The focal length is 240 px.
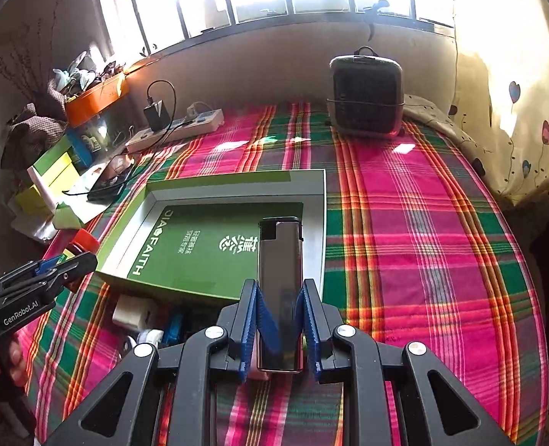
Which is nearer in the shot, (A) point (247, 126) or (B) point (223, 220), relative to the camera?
(B) point (223, 220)

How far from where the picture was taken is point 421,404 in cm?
3.8

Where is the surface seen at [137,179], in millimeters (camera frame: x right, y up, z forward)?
(-256, 82, 383)

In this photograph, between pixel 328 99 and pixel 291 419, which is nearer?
pixel 291 419

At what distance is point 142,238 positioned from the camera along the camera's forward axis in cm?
26.8

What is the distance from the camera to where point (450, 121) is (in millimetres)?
353

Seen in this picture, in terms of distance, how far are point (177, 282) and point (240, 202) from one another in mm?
119

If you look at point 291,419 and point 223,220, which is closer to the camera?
point 291,419

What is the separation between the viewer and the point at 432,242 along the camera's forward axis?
0.196 m

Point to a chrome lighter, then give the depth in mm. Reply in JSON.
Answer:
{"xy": [280, 277], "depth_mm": 110}

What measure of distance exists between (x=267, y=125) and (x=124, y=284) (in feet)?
1.206

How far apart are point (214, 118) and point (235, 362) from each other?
48.6 cm

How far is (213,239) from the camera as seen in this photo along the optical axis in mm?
245

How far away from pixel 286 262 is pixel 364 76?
0.998 ft

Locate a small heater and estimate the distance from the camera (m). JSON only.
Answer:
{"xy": [366, 97], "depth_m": 0.291}

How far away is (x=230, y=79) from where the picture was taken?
508 millimetres

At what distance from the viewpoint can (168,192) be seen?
0.982 feet

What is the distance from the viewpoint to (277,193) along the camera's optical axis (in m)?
0.267

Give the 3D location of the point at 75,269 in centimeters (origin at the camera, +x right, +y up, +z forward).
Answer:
(-16.0, -3.6, 13.6)
